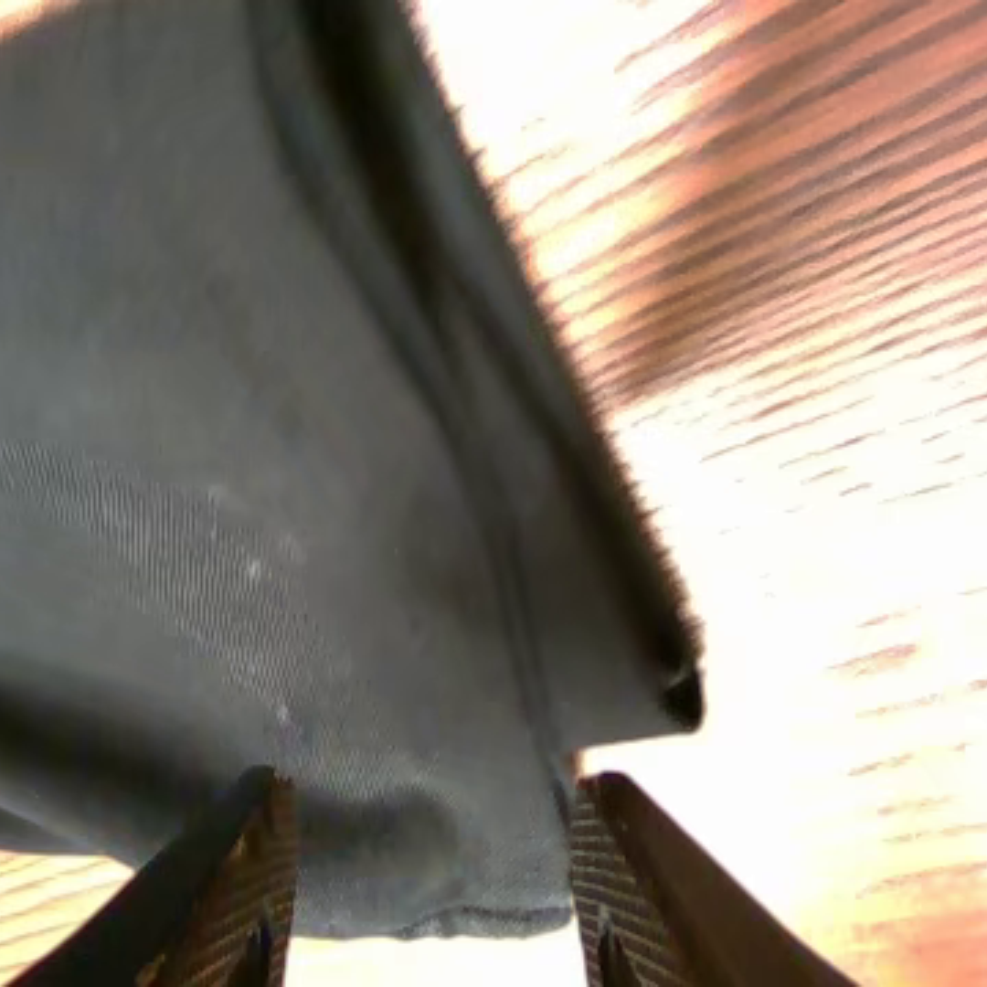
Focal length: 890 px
<question>In the left-right direction, how far is the black garment at pixel (94, 503) from the fingers? A rough figure will do.</question>
<answer>2 inches left</answer>
<question>How far in front of the end effector tip, along its axis, is the black garment at pixel (94, 503)? A rough figure will do.</question>
<answer>2 inches</answer>
